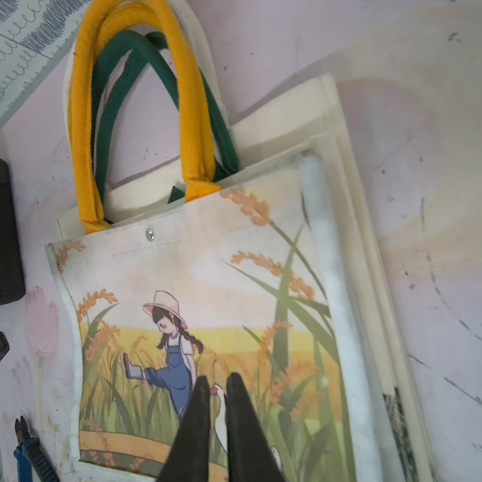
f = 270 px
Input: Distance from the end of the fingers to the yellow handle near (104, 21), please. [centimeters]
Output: 27.8 centimeters
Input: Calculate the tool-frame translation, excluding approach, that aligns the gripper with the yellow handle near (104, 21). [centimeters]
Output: left: 9.7 centimeters and up: 13.9 centimeters
